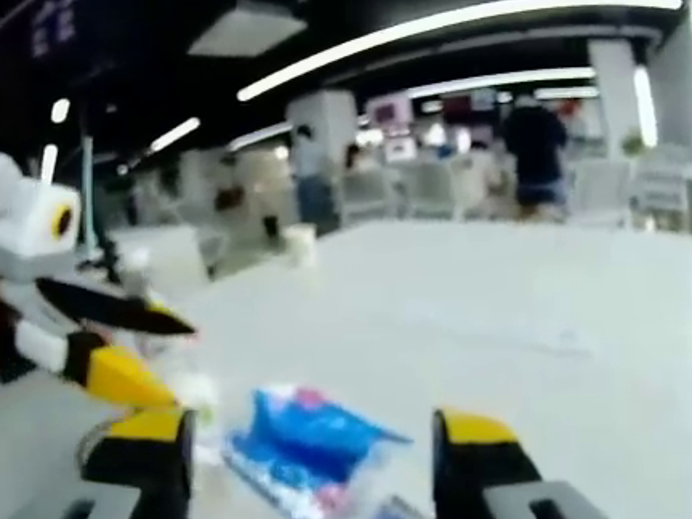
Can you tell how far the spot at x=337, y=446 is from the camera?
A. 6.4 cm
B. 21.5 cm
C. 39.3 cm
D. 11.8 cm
B

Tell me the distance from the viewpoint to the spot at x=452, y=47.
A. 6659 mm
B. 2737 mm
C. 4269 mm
C

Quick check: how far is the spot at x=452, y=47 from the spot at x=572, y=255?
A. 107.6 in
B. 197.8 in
B

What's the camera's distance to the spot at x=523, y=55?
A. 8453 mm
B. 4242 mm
B

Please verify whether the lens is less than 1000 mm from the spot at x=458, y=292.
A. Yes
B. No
A

